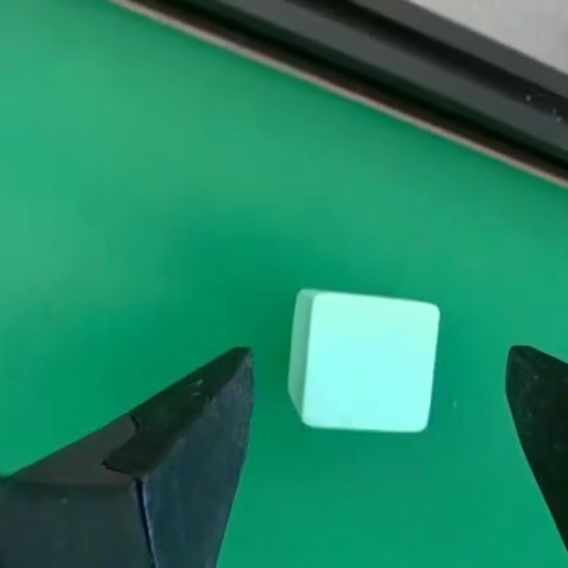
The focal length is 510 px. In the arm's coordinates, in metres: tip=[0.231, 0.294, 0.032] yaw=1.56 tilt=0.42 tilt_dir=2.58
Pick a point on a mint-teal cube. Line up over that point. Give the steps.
Mint-teal cube: at (365, 362)
Going straight down, the gripper lands at: (373, 374)
Offset right in the image ~ -0.001 m
Offset up in the image ~ 0.003 m
Image right, in the arm's axes = (cos(yaw), sin(yaw)) = (cos(1.56), sin(1.56)) = (0.011, 1.000)
Image up, in the arm's axes = (-sin(yaw), cos(yaw)) = (-1.000, 0.011)
Move = offset right * image right + offset up * image up = -0.001 * (0.011, 1.000) + 0.003 * (-1.000, 0.011) = (-0.003, -0.001) m
New position = tip + move = (0.231, 0.294) + (-0.003, -0.001) = (0.228, 0.293) m
Distance to move = sqrt((-0.003)**2 + (-0.001)**2) = 0.003 m
Lined up before the move (within 0.02 m)? 0.003 < 0.02, so yes
